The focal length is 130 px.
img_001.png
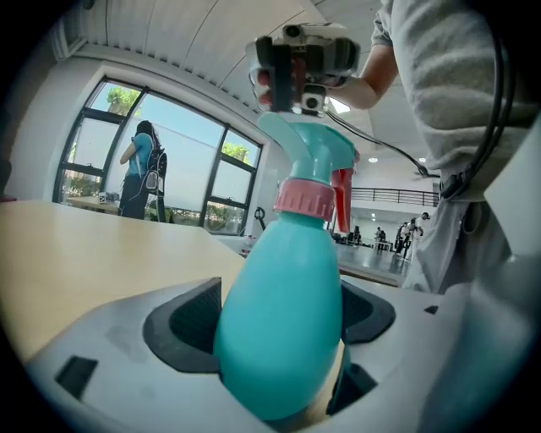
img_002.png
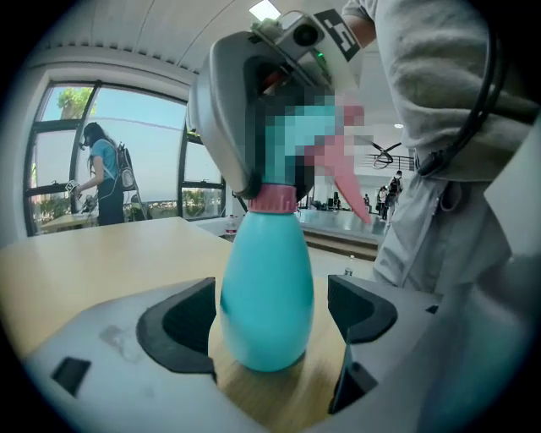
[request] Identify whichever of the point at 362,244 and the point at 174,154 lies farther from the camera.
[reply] the point at 362,244
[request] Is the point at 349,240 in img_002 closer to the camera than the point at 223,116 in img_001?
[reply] no
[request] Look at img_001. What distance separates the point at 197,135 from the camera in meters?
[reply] roughly 1.90 m
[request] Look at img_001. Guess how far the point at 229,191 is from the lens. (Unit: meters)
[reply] roughly 2.51 m
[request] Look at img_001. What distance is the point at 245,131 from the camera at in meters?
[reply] roughly 2.36 m
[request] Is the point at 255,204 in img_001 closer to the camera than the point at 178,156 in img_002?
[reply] no
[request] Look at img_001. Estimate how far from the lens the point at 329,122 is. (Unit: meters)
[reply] roughly 1.99 m
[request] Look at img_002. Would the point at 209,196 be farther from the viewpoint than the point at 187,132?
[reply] yes
